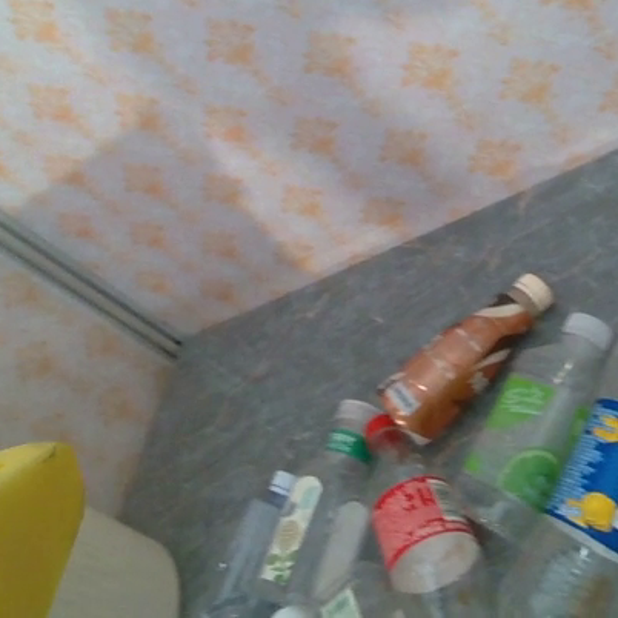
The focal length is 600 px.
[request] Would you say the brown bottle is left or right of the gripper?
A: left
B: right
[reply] B
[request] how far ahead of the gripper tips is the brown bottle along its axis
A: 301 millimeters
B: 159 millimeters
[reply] A
